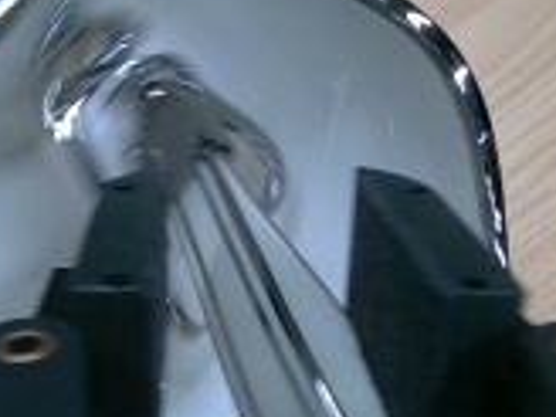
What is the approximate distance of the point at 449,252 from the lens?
0.085 metres

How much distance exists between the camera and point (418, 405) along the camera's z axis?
0.084 m

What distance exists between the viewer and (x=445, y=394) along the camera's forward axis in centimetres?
8.0

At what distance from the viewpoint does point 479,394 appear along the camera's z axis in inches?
3.18

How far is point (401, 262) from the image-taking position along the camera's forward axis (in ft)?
0.287

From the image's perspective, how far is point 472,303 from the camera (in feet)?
0.253

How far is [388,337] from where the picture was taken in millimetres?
92

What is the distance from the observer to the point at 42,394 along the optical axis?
2.38 inches

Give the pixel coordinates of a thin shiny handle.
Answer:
(269, 344)
